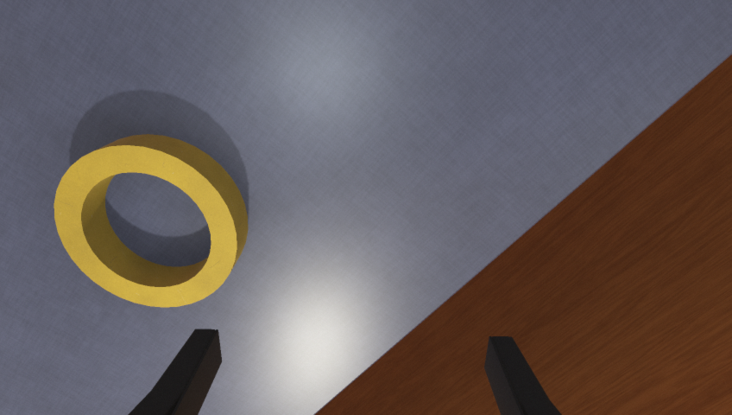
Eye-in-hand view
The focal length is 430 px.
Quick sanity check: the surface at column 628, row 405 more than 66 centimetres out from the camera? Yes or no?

no

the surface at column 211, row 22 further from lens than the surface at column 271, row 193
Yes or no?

no

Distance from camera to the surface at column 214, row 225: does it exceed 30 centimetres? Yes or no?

no

